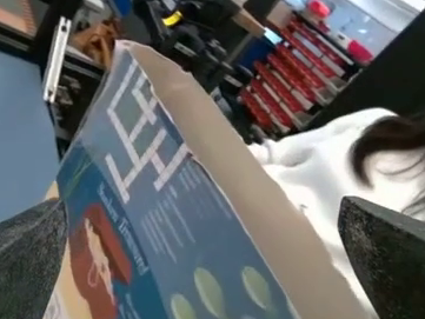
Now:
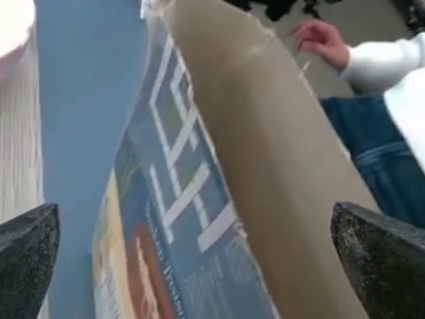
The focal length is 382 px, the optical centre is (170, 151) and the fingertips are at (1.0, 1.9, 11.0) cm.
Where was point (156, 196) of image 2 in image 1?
[112, 174]
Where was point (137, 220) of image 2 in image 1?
[87, 204]
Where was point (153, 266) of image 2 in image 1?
[106, 233]
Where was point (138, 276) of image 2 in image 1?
[86, 251]
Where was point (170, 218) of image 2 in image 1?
[126, 183]
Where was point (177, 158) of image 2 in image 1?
[135, 138]
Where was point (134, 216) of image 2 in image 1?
[84, 202]
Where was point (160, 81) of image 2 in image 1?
[122, 91]
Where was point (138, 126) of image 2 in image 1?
[93, 132]
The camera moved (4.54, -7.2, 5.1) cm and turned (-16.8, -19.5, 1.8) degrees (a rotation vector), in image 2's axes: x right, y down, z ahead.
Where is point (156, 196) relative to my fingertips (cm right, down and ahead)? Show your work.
Match in image 1: (112, 174)
Lens distortion: small
With the camera's turn undone = (112, 174) rotated by (16.8, 19.5, -1.8) degrees = (243, 59)
Parallax in y = 59 − 196 = -137 px
Pixels from centre = 59 − 151 = -92 px
Depth = (focal length × move down − pixels from centre × move ahead) / parallax = (382 × (-7.2) − (-92) × 5.1) / (-137) = (-2750.4 − (-469.2)) / (-137) = -2281.2 / (-137) = 16.7 cm
Right of the camera = (x − centre x) × depth / focal length = (156 − 170) × 16.7 / 382 = -0.6 cm
Down from the camera = (y − centre y) × depth / focal length = (196 − 151) × 16.7 / 382 = 2.0 cm
From the fingertips = (right, down, depth) − fingertips = (-0.6, 2.0, 16.7) − (1.0, 1.9, 11.0) = (-1.6, 0.1, 5.7) cm
Would closing now pinch that exact spot? no
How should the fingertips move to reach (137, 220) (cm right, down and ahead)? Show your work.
Match in image 1: (87, 204)
Lens distortion: small
With the camera's turn undone = (87, 204) rotated by (16.8, 19.5, -1.8) degrees = (219, 91)
Parallax in y = 91 − 220 = -129 px
Pixels from centre = 91 − 151 = -60 px
Depth = (focal length × move down − pixels from centre × move ahead) / parallax = (382 × (-7.2) − (-60) × 5.1) / (-129) = (-2750.4 − (-306)) / (-129) = -2444.4 / (-129) = 18.9 cm
Right of the camera = (x − centre x) × depth / focal length = (137 − 170) × 18.9 / 382 = -1.6 cm
Down from the camera = (y − centre y) × depth / focal length = (220 − 151) × 18.9 / 382 = 3.4 cm
From the fingertips = (right, down, depth) − fingertips = (-1.6, 3.4, 18.9) − (1.0, 1.9, 11.0) = (-2.6, 1.5, 7.9) cm
Would closing now pinch that exact spot? no
